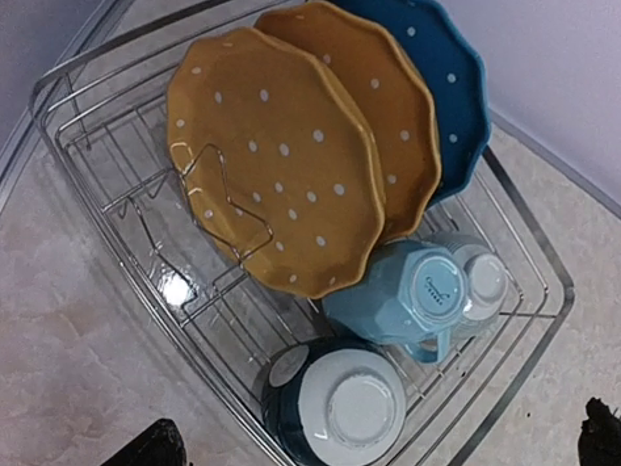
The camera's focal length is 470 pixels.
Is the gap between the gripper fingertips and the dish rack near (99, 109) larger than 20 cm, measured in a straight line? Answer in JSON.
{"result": true}

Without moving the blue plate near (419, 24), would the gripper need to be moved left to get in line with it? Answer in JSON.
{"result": false}

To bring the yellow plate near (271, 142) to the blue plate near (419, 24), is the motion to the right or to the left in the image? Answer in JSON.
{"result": "right"}

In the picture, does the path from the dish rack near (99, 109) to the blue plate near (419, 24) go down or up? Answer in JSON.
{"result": "up"}

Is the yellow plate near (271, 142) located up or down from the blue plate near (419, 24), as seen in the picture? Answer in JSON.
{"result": "down"}

